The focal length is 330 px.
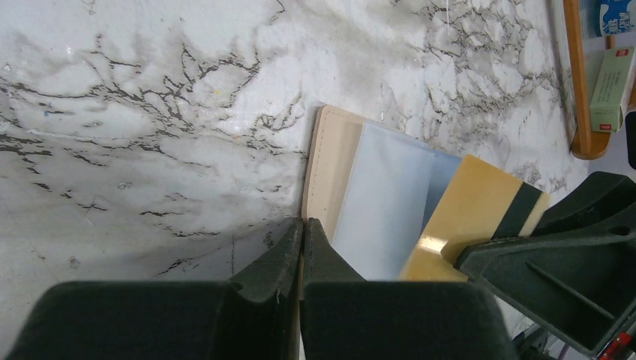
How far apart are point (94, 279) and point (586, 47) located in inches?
22.74

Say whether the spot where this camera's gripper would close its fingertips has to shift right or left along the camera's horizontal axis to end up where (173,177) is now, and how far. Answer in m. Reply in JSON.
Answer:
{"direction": "left", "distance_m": 0.045}

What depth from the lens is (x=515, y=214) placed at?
0.174 meters

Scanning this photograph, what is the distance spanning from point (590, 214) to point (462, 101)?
0.367 ft

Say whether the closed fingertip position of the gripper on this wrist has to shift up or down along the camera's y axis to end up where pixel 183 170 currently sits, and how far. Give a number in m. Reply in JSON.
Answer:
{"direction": "up", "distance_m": 0.024}

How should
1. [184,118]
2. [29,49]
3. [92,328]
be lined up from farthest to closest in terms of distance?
[184,118], [29,49], [92,328]

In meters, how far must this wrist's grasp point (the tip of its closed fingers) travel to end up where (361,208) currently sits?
0.042

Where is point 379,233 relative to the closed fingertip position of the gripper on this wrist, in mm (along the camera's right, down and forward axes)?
(42, 11, 44)

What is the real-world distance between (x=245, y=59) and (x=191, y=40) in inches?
0.83

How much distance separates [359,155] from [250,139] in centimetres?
6.3

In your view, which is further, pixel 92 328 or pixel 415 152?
pixel 415 152

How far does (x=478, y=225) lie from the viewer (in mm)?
175

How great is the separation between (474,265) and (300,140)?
0.366 ft

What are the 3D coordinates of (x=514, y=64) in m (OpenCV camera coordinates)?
(0.183, -0.114, 0.306)

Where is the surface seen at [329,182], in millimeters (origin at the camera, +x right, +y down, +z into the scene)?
(4, -1, 160)

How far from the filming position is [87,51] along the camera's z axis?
9.4 cm

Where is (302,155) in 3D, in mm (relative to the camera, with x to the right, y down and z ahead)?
(-9, -13, 150)

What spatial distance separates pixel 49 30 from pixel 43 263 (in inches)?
2.57

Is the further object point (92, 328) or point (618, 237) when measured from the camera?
point (618, 237)

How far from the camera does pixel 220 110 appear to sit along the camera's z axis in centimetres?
12.2

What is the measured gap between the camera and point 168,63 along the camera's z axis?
4.26 inches

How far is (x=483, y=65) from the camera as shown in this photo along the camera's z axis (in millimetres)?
263

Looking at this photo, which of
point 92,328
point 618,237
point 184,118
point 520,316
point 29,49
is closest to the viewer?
point 92,328

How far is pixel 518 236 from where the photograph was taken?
176 mm

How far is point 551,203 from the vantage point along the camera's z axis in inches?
17.89

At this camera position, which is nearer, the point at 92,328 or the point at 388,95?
the point at 92,328

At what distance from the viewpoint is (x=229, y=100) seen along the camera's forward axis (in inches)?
4.88
